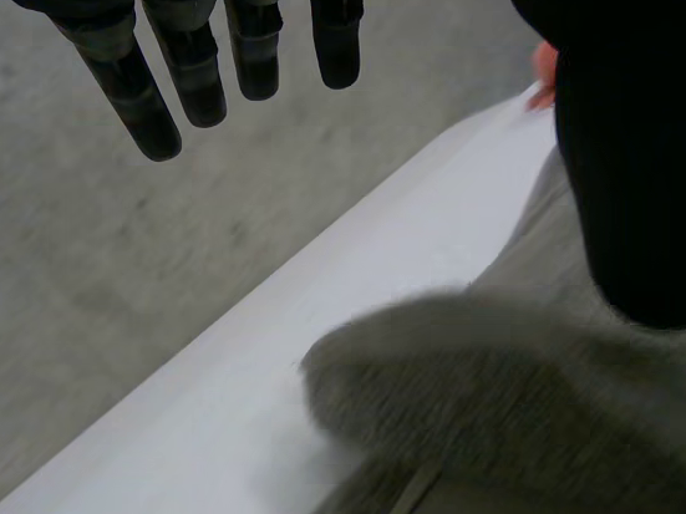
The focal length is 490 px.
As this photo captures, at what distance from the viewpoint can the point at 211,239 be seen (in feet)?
2.047

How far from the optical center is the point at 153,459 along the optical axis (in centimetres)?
33.0

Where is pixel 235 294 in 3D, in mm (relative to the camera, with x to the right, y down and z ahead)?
(-138, 49, 634)

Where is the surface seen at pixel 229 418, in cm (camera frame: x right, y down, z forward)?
(-7.3, 10.5, 31.5)

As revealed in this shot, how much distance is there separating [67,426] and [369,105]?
59.7cm

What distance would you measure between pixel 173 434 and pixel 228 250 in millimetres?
316

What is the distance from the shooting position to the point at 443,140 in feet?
2.557

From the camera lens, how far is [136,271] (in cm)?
57.4

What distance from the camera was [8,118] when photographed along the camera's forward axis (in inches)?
20.58

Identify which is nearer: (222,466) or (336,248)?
(222,466)

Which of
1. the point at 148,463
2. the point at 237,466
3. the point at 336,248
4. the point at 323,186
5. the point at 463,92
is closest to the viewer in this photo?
the point at 237,466

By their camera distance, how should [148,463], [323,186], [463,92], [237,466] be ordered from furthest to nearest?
[463,92]
[323,186]
[148,463]
[237,466]

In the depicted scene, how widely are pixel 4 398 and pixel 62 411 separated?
55mm

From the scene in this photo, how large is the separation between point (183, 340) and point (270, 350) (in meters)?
0.253

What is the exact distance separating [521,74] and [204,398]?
0.905 metres

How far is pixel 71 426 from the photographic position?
0.524 m

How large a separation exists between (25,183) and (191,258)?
19.0cm

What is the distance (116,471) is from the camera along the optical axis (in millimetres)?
356

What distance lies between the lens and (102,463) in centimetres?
38.9

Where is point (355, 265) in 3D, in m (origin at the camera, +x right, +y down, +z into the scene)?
(0.011, 0.008, 0.447)

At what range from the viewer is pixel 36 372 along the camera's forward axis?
20.19 inches

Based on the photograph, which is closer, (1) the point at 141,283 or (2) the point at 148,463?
(2) the point at 148,463

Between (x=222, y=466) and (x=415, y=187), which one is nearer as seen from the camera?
(x=222, y=466)
